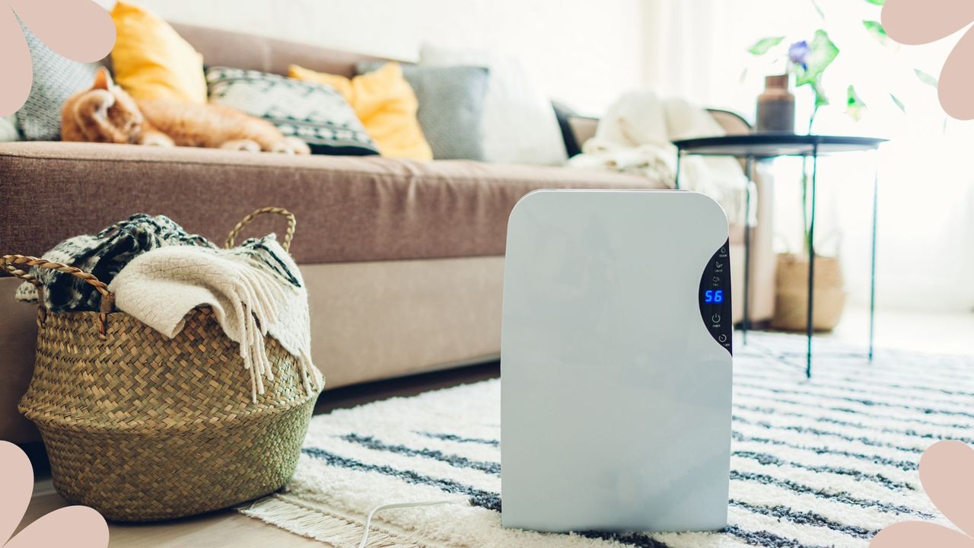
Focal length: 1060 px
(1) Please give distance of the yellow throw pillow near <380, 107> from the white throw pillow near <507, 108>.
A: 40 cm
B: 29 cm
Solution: A
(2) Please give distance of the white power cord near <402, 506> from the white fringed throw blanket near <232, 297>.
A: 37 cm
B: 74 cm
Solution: A
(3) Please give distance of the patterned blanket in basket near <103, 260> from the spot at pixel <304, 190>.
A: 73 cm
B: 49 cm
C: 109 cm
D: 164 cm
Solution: B
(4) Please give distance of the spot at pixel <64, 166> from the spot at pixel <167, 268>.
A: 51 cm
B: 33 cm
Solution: B
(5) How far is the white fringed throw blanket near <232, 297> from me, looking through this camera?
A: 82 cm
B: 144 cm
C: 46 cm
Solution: B
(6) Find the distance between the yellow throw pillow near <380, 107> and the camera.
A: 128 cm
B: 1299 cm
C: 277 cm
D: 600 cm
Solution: C
